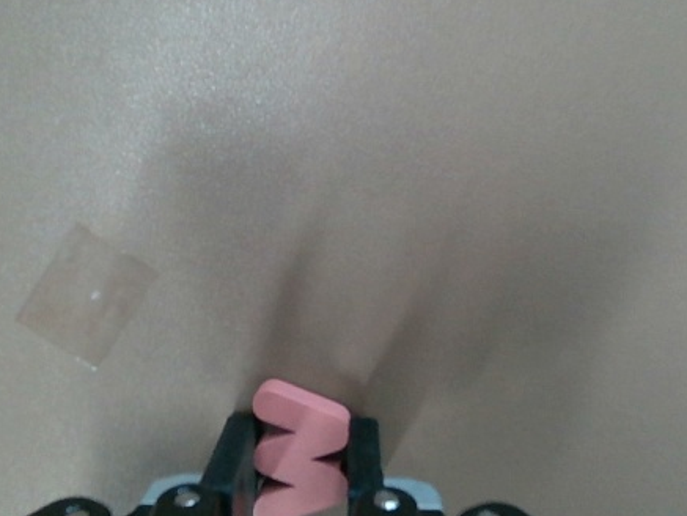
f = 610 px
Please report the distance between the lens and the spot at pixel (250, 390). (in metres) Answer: 0.160 metres.
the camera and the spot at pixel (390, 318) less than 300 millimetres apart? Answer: Yep.
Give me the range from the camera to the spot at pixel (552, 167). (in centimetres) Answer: 15.4 centimetres.
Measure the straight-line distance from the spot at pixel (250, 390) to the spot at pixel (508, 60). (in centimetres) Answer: 10.7 centimetres.
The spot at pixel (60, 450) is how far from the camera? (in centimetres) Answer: 16.0 centimetres.
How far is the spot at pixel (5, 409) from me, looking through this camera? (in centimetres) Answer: 15.8 centimetres.
